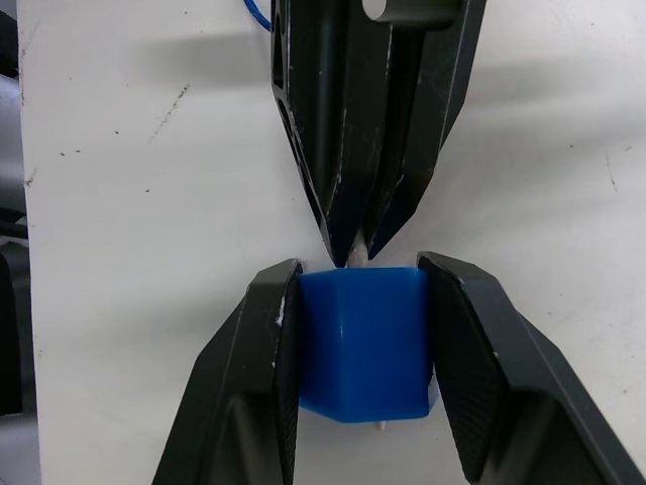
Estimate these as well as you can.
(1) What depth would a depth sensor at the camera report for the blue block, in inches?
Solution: 2.9 inches
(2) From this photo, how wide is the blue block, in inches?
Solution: 1.0 inches
